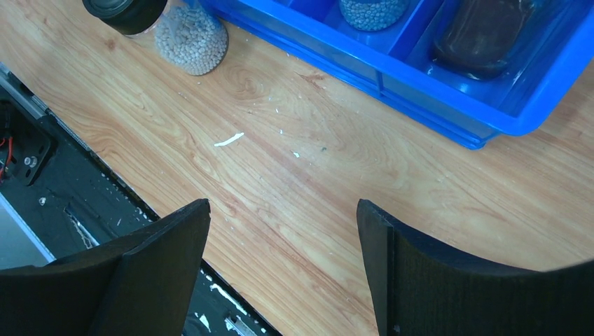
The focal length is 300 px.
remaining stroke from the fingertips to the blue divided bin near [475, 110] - 1.6 in
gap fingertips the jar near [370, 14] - 6.7 in
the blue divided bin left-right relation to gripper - right
